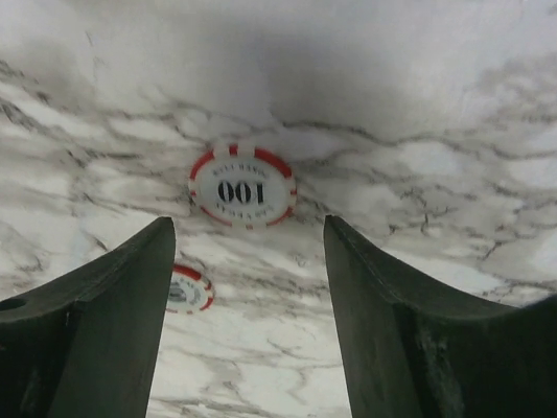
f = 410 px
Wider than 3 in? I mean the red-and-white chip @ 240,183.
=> Nope.
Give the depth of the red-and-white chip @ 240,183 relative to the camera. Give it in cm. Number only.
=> 15.2
